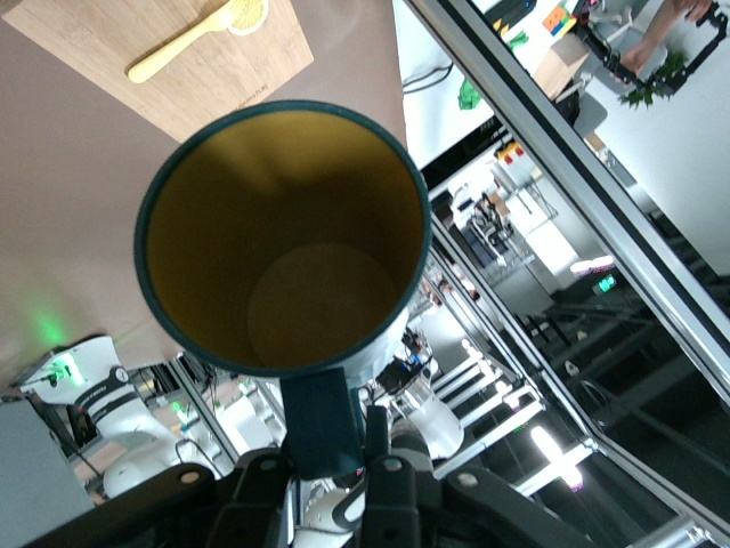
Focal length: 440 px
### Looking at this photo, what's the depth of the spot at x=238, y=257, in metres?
0.186

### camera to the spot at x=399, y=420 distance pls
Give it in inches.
37.3

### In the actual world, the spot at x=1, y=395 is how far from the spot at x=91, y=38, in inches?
39.9

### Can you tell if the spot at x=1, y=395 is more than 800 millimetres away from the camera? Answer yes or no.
yes

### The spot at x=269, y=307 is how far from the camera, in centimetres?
20.8

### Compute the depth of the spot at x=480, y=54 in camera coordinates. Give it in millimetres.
487

